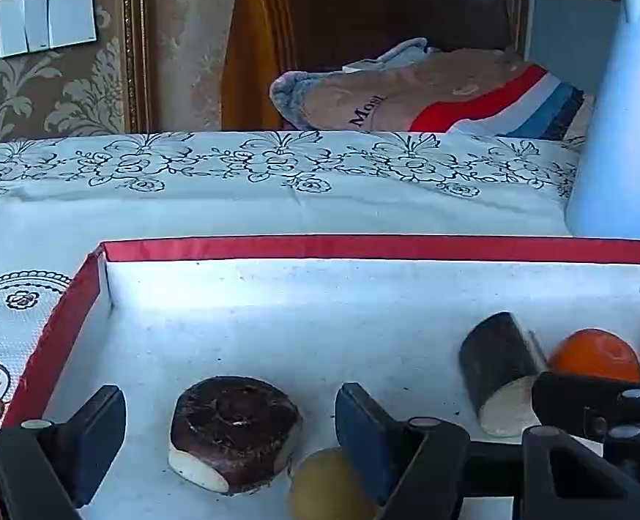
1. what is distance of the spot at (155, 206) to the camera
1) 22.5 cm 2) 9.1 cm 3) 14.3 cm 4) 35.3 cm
4
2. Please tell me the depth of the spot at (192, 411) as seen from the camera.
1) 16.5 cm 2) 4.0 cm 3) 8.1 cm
1
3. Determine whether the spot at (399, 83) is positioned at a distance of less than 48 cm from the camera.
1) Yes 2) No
2
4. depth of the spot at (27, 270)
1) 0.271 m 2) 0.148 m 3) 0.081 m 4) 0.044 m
1
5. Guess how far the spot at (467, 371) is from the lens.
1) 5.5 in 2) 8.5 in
2
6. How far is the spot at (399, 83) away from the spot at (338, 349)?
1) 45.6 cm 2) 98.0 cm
2
